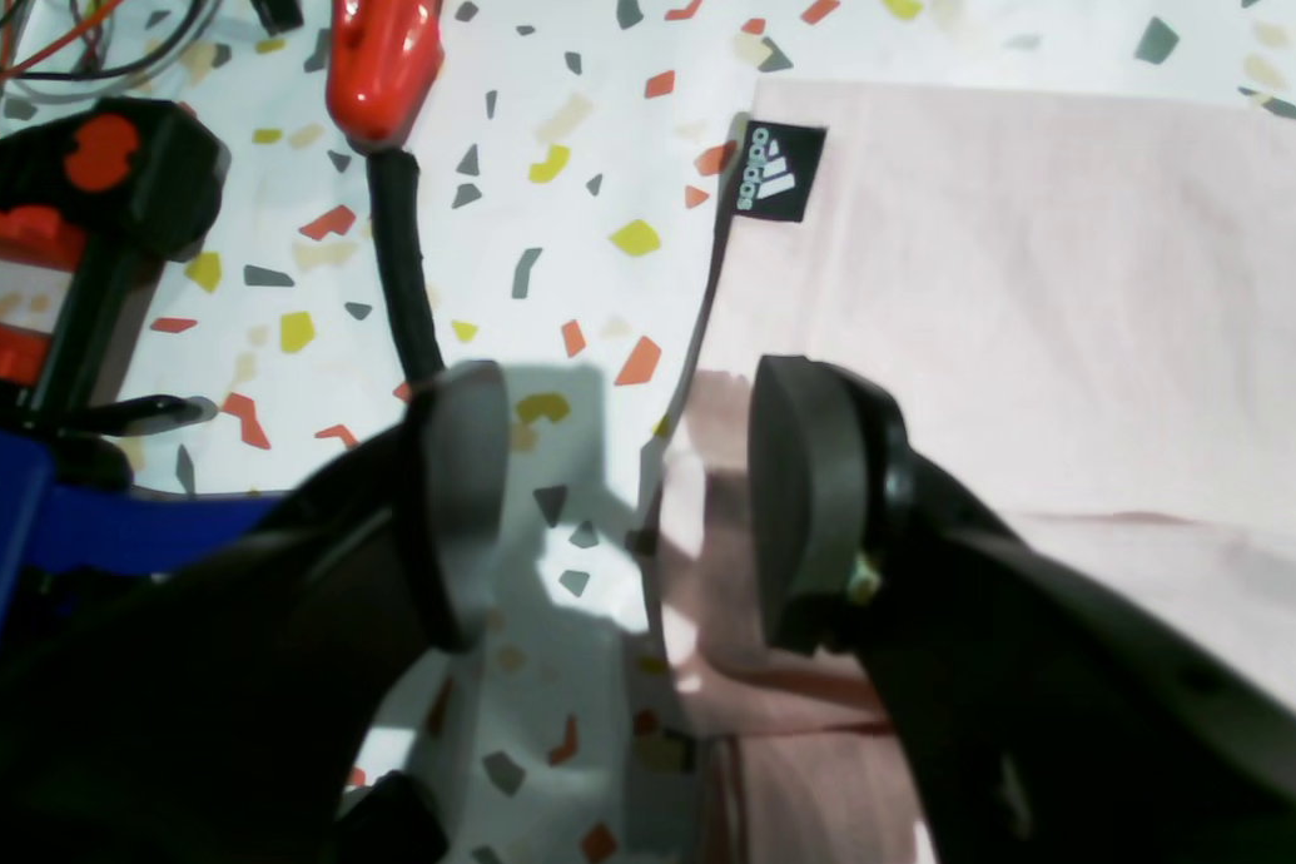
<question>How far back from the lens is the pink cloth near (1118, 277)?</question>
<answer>15.0 cm</answer>
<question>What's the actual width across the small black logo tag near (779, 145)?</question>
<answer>1.7 cm</answer>
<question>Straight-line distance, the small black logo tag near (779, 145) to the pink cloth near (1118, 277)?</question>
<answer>8.2 cm</answer>
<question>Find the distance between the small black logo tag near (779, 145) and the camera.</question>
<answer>16.2 cm</answer>
